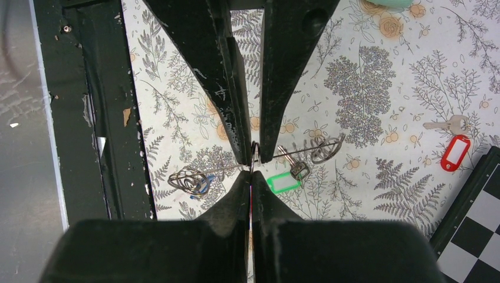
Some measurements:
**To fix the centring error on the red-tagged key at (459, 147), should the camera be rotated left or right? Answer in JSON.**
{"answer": "right"}

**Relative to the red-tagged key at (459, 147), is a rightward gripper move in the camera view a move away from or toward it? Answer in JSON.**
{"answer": "toward"}

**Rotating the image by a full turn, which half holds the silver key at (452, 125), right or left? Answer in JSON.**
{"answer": "right"}

